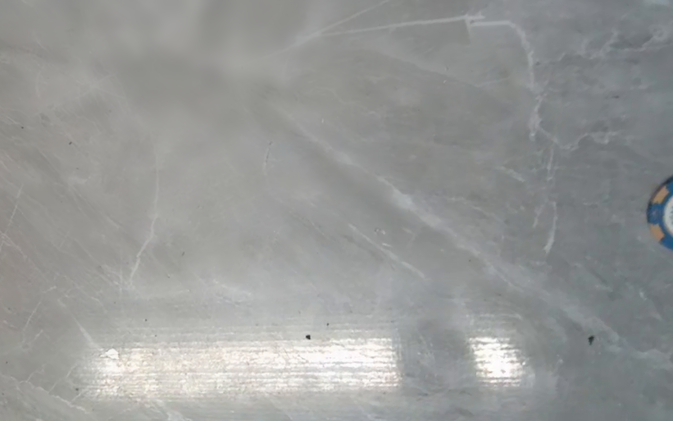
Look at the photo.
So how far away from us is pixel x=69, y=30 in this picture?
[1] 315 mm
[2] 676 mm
1
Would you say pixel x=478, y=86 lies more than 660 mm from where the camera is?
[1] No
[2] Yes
1
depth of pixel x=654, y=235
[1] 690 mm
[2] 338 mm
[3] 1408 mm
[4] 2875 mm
2
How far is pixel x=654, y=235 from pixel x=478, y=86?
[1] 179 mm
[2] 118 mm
2
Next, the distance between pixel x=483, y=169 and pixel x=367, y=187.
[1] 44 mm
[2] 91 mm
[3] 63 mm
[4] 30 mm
3
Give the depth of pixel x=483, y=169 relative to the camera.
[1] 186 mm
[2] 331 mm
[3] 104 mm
2
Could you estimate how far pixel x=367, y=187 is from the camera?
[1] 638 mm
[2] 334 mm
2
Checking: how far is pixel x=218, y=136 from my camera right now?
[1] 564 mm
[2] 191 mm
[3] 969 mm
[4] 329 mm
4
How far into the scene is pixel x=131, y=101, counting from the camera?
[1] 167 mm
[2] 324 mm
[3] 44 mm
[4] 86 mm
2
